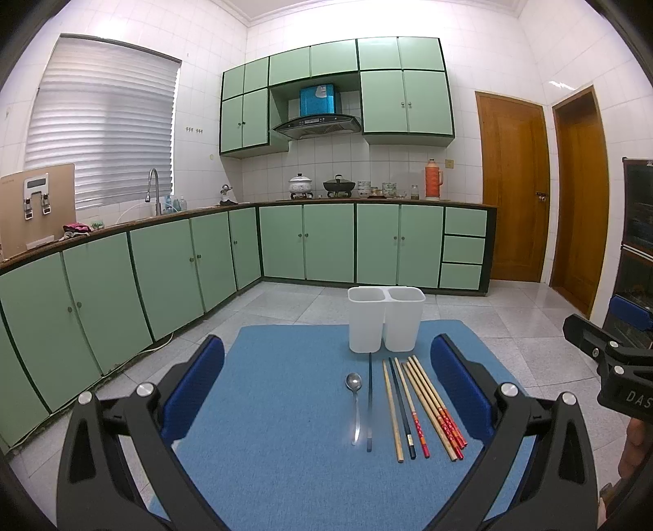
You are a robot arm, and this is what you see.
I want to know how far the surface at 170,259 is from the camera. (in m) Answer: 1.35 m.
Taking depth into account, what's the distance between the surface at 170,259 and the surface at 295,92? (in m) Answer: 2.13 m.
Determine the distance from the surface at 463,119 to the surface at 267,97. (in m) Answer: 2.02 m.
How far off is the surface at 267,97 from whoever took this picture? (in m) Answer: 2.05 m.
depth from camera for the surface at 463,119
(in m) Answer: 1.98 m.
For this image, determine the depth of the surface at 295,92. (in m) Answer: 2.22 m.
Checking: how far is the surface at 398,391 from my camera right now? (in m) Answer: 0.38 m.
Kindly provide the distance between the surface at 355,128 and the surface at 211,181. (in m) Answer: 1.57 m.
